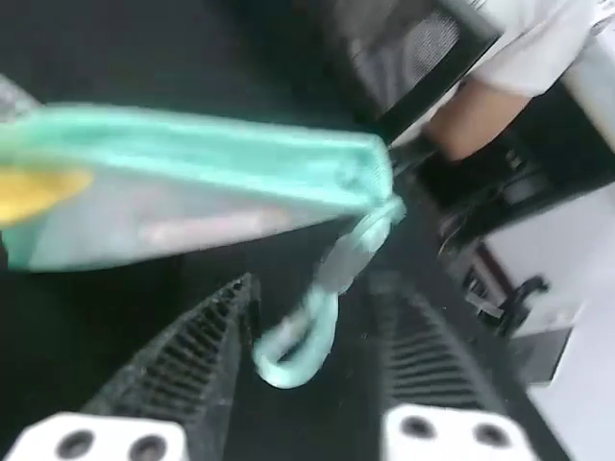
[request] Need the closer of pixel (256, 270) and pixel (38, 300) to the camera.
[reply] pixel (38, 300)
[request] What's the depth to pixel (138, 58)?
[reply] 391 millimeters or so.
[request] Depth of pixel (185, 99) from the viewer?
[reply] About 399 millimeters from the camera.
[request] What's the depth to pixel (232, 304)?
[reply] 116 millimeters from the camera.
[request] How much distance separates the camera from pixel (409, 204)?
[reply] I'd estimate 492 millimeters.
